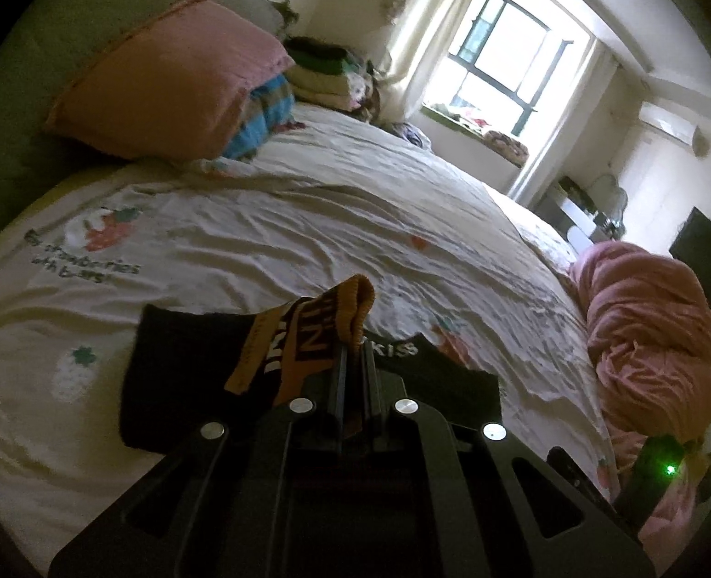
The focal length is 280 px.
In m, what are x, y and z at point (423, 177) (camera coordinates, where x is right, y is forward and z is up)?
(0.282, 1.081, 0.457)

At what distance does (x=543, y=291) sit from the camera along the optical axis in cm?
75.3

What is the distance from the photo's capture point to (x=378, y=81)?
196.0cm

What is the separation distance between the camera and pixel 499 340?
488 mm

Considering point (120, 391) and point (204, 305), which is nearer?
point (120, 391)

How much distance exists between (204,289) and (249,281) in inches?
2.59

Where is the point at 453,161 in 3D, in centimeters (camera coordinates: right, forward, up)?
(100.2, 255.6, 128.6)

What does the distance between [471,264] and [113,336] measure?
0.687 m

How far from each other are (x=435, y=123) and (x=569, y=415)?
268.5 cm

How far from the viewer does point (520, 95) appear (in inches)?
95.70

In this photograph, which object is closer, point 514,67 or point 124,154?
point 124,154

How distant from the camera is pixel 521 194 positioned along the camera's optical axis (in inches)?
96.92

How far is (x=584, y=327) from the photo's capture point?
0.746 metres

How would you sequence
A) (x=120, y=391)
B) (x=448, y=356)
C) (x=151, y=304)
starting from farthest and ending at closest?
(x=448, y=356) → (x=151, y=304) → (x=120, y=391)

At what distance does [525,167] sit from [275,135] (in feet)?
8.706

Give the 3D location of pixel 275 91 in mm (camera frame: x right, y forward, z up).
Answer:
(-218, 619, 543)

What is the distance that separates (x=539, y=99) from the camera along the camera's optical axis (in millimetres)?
2346

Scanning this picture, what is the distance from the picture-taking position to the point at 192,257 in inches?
13.99

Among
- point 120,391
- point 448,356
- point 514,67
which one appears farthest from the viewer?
point 514,67

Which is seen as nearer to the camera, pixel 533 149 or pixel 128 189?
pixel 128 189

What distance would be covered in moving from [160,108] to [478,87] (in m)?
3.490

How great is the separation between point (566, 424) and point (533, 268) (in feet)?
2.077

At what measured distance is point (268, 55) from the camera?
0.568 meters
